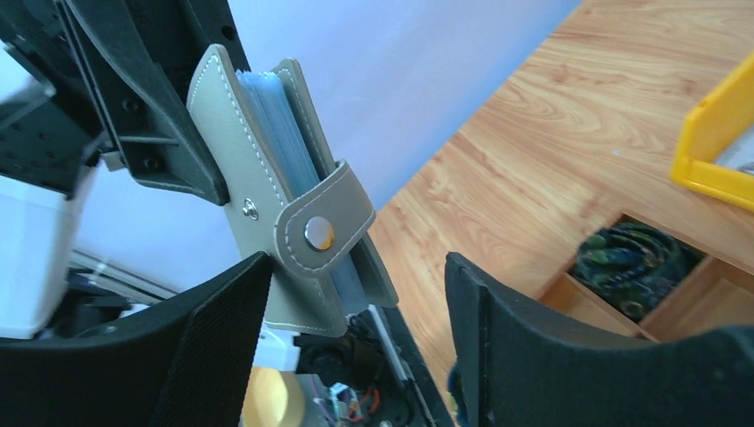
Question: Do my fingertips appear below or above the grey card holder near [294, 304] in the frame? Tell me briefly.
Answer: In the frame, the fingertips are above the grey card holder near [294, 304].

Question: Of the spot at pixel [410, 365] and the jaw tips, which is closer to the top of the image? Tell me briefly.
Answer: The jaw tips are closer to the top edge than the spot at pixel [410, 365].

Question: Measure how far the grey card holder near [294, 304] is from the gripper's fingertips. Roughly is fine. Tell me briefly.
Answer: The separation between the fingertips and the grey card holder near [294, 304] measures 1 inch.

